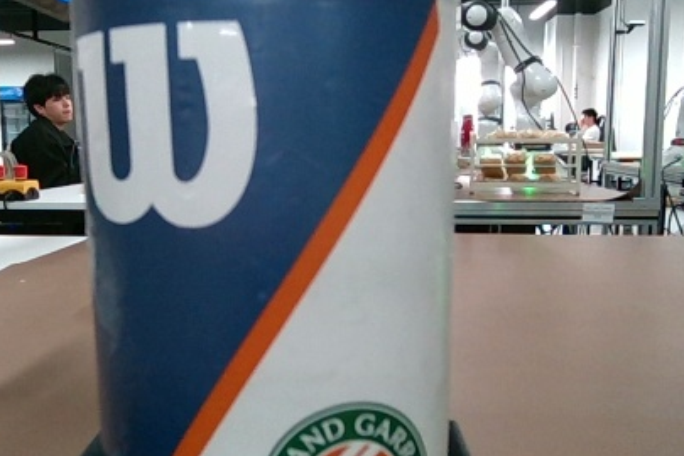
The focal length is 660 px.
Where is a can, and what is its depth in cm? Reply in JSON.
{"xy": [269, 233], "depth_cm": 9.5}
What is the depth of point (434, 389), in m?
0.113
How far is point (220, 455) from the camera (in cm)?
10.1
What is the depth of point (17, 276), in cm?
85.3
